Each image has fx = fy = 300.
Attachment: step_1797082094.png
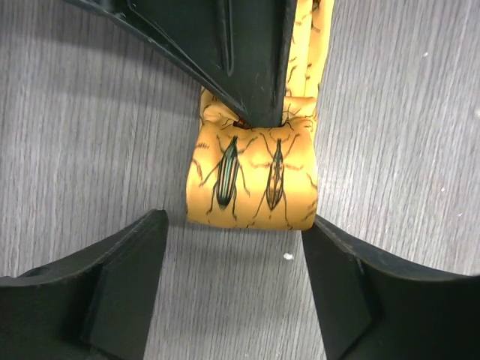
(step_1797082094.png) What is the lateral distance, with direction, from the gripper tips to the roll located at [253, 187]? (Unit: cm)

0.8 centimeters right

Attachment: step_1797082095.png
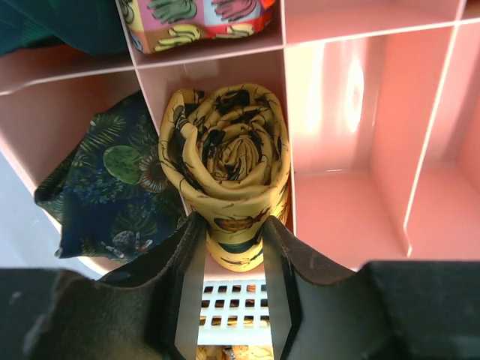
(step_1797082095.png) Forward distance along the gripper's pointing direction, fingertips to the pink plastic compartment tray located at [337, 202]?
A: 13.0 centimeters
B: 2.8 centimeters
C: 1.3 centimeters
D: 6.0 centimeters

B

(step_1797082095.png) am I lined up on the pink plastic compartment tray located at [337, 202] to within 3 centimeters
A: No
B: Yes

A

